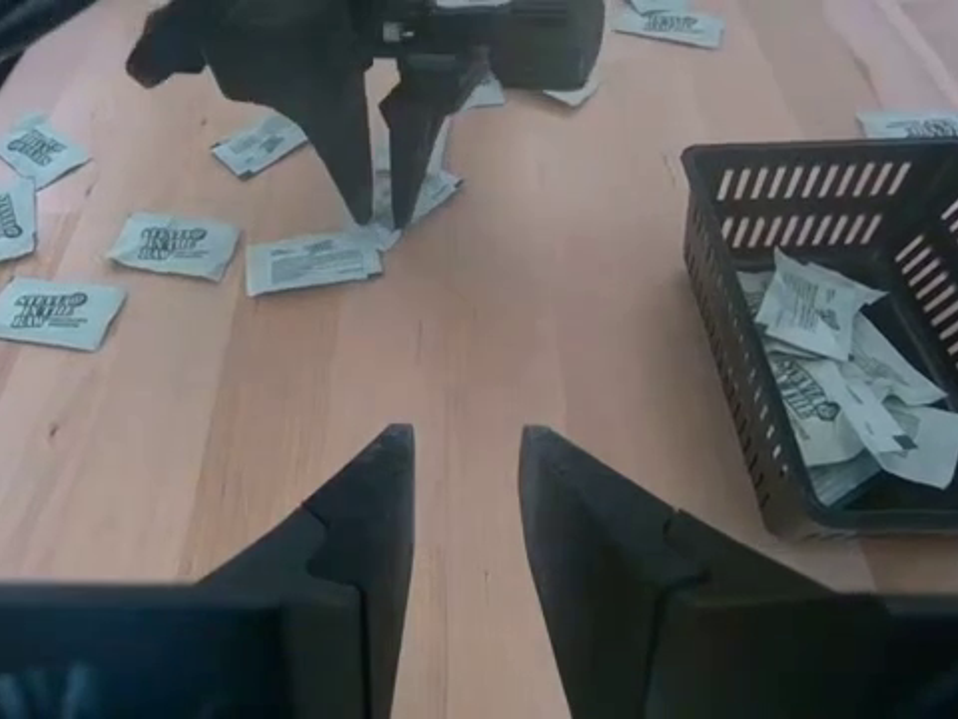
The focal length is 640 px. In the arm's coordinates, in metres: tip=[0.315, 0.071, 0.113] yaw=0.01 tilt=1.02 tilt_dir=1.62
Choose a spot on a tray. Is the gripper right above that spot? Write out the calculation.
Tray: at (783, 452)
Spot straight below the gripper: (465, 656)
Offset right in the picture ~ 0.096 m
Offset up in the picture ~ 0.042 m
Picture right, in the arm's axes = (cos(yaw), sin(yaw)) = (cos(0.01), sin(0.01)) = (1.000, 0.010)
Picture up, in the arm's axes = (-sin(yaw), cos(yaw)) = (-0.010, 1.000)
Move = offset right * picture right + offset up * picture up = 0.096 * (1.000, 0.010) + 0.042 * (-0.010, 1.000) = (0.096, 0.043) m
Target = tip + move = (0.315, 0.071) + (0.096, 0.043) = (0.411, 0.114) m
Distance to move = sqrt(0.096**2 + 0.043**2) = 0.105 m
Lined up (within 0.02 m)? 0.105 >= 0.02, so no
